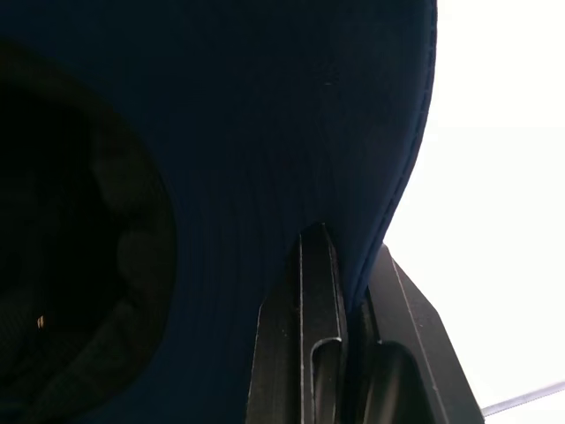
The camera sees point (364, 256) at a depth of 3 inches.
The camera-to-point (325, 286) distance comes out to 3 inches.
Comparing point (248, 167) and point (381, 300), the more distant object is point (248, 167).
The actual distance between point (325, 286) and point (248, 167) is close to 5 inches.
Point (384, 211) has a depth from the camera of 3 inches.
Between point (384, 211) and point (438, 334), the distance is 1 inch.
